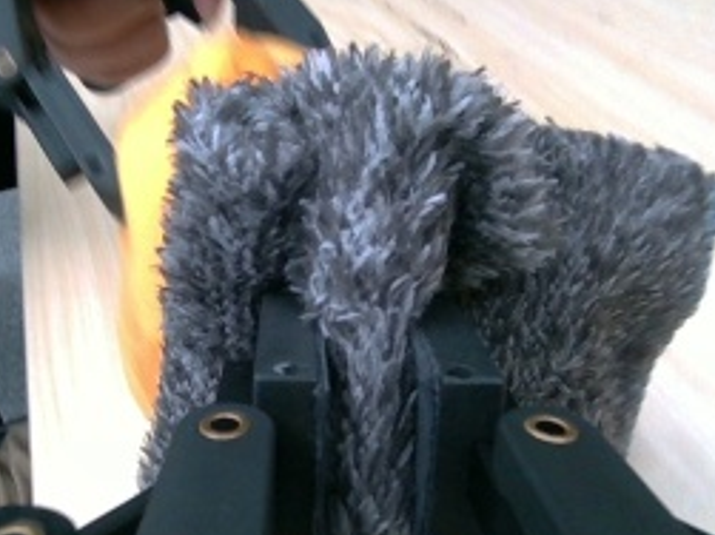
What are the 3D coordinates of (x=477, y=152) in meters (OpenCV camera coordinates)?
(0.015, -0.015, 0.084)

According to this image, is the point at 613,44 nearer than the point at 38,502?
No

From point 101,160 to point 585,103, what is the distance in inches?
9.88

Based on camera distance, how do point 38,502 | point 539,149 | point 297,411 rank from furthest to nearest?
point 38,502 > point 539,149 > point 297,411

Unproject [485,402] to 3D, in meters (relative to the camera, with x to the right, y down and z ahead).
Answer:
(0.014, 0.015, 0.071)

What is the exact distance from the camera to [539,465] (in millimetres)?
63

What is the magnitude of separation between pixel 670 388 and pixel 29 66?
208 millimetres

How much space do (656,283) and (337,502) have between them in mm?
60

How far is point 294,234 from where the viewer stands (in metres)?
0.082

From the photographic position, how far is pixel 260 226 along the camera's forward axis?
80 millimetres

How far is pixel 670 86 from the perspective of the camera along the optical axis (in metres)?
0.312

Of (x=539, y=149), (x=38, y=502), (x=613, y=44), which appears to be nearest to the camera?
(x=539, y=149)

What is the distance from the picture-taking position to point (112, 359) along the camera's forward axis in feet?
0.830

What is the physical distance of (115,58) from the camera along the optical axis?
0.213m

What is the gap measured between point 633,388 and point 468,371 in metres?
0.056

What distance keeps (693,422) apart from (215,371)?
0.168 meters

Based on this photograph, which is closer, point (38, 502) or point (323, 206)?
point (323, 206)

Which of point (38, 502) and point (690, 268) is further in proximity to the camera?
point (38, 502)

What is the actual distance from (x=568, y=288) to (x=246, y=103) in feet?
0.177

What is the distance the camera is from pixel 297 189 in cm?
7.9

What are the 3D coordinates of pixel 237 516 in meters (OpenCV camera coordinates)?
(-0.010, 0.022, 0.052)

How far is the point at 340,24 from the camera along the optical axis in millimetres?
417

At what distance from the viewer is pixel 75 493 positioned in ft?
0.698
